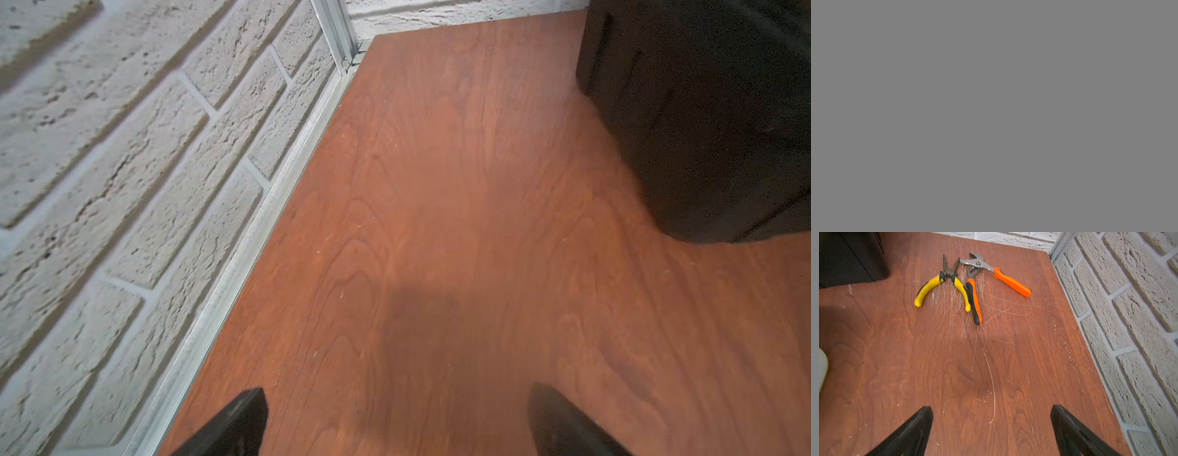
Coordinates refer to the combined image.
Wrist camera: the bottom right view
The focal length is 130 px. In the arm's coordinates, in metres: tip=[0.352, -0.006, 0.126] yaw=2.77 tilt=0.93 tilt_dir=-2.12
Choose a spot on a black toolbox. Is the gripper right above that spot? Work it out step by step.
Black toolbox: pixel (848, 257)
Going straight down, the gripper lands at: (976, 410)
Error right in the image ≈ -0.218 m
Error up in the image ≈ 0.195 m
Image right, in the arm's axes = (cos(yaw), sin(yaw)) = (cos(2.77), sin(2.77)) = (-0.932, 0.363)
Image up, in the arm's axes = (-sin(yaw), cos(yaw)) = (-0.363, -0.932)
Move = error right × image right + error up × image up = -0.218 × (-0.932, 0.363) + 0.195 × (-0.363, -0.932) = (0.132, -0.261) m
Goal = tip + move = (0.352, -0.006) + (0.132, -0.261) = (0.484, -0.267) m
Length of the move = √(0.132² + (-0.261)²) = 0.292 m
Lined up (within 0.02 m)? 0.292 ≥ 0.02, so no
